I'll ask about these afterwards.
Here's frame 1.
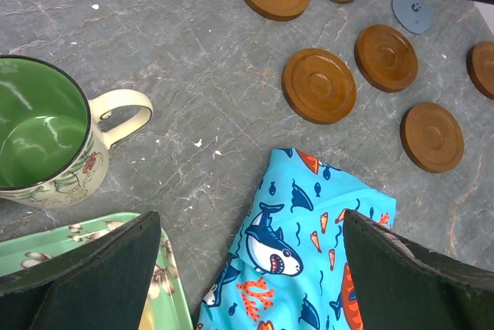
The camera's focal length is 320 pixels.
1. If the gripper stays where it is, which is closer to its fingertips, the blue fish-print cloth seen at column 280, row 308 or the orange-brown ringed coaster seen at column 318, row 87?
The blue fish-print cloth.
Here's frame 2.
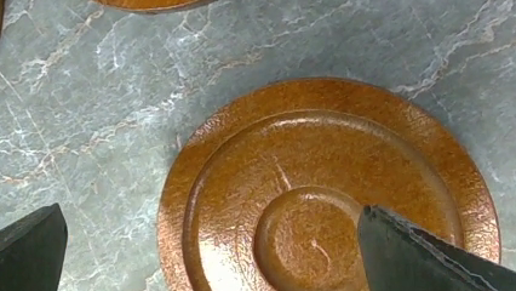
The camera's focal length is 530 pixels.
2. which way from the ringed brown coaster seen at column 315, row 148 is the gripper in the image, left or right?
Left.
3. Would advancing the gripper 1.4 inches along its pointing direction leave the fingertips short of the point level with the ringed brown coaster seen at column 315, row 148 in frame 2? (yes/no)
No.
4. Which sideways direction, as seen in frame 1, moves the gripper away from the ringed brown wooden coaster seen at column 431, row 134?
Left.
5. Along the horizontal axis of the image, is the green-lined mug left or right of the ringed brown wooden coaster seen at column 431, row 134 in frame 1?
Left.
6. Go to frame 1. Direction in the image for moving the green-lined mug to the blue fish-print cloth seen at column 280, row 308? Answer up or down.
Down.
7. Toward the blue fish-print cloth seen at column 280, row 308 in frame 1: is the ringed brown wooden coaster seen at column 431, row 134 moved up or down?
Down.
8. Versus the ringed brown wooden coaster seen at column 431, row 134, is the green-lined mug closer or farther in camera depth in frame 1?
Closer.
